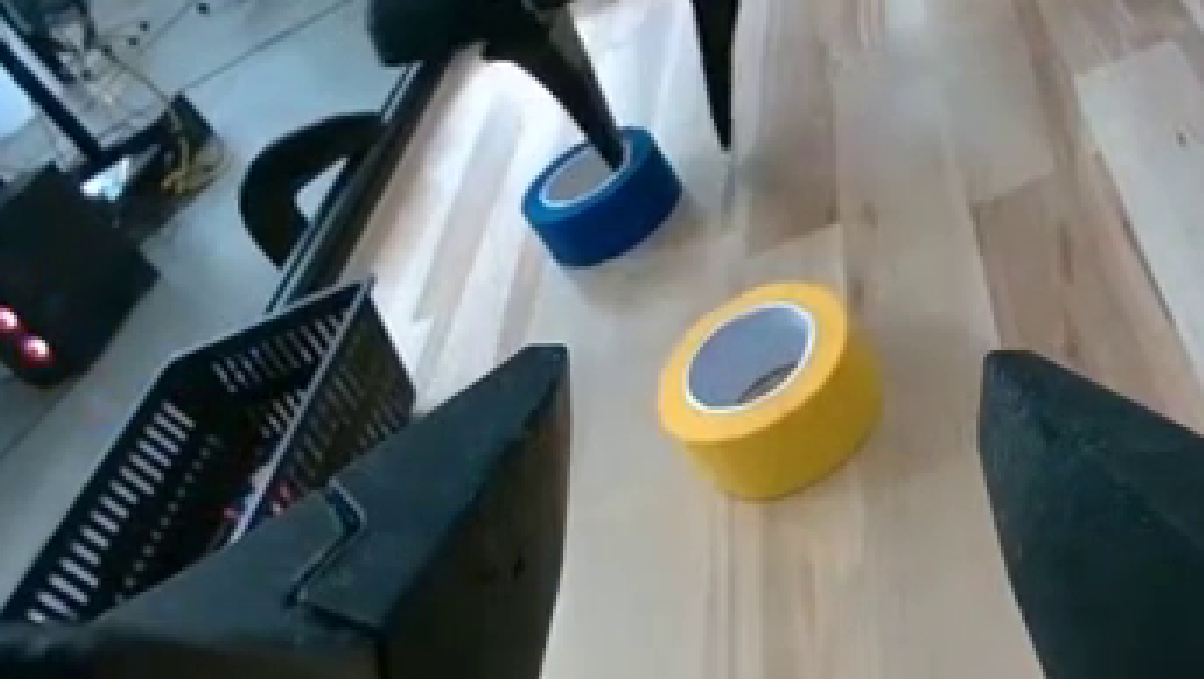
Is the yellow tape roll at pixel (768, 404) located up or down from the blue tape roll at pixel (596, 211), as seen in the picture?
=> down
Is the blue tape roll at pixel (596, 211) narrow enough to fit in a gripper that opens to 1 inch? (yes/no)
=> No
To reach where the blue tape roll at pixel (596, 211) sits, must the yellow tape roll at pixel (768, 404) move closer to the camera or farther from the camera?
=> farther
Is a finger opening of 5 inches too small for the yellow tape roll at pixel (768, 404)? (yes/no)
=> No
